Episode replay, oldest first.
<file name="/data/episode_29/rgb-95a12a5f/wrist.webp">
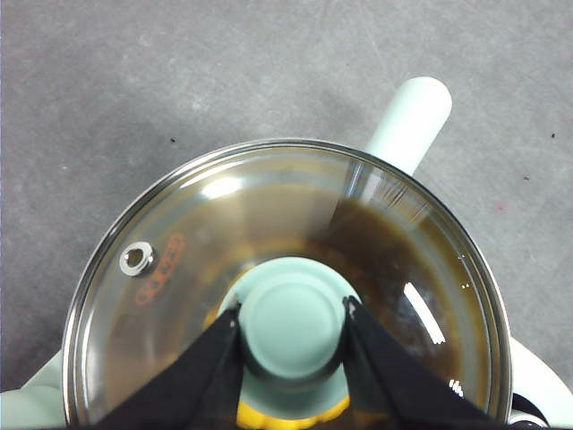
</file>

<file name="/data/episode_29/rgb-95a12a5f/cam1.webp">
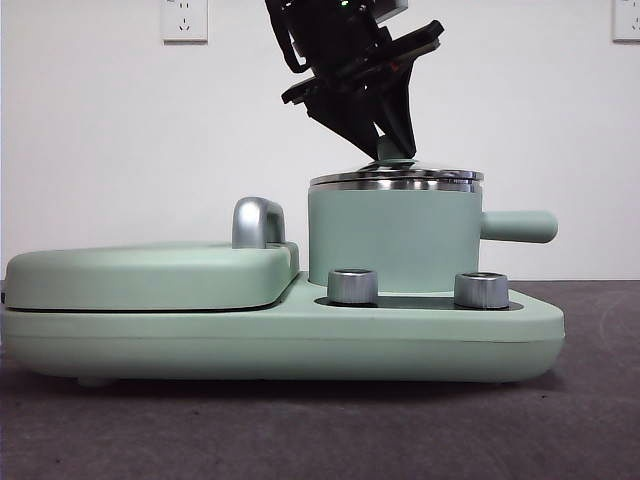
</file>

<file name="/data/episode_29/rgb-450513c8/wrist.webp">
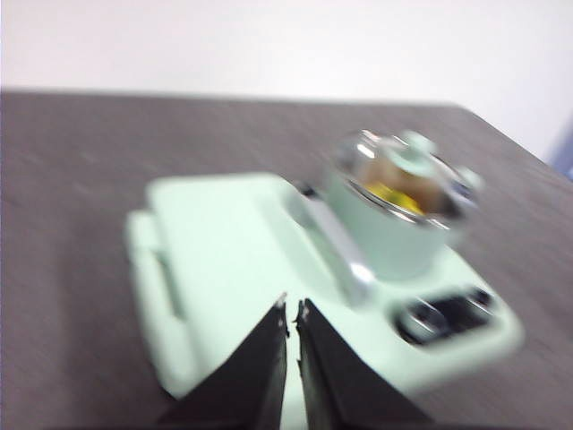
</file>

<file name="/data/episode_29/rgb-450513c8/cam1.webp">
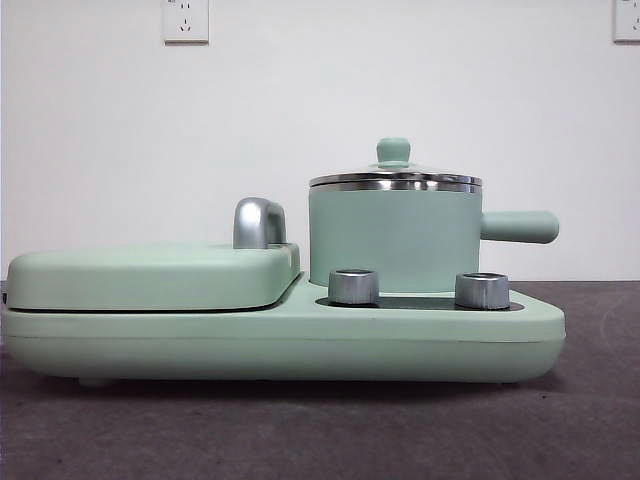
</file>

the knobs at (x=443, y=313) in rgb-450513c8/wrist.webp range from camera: 0.42 m
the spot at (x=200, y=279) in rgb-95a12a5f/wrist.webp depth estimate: 0.16 m
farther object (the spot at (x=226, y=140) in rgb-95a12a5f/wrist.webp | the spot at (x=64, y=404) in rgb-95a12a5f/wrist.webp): The spot at (x=226, y=140) in rgb-95a12a5f/wrist.webp
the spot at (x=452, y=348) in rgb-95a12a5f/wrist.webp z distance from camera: 0.15 m
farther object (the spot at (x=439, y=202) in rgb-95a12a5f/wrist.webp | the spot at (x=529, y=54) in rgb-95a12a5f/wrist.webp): The spot at (x=529, y=54) in rgb-95a12a5f/wrist.webp
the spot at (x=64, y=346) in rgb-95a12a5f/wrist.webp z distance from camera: 0.15 m
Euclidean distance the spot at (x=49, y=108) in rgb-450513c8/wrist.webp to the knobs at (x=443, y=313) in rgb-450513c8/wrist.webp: 0.63 m
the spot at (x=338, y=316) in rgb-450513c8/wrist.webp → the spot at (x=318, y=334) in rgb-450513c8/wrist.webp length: 0.25 m
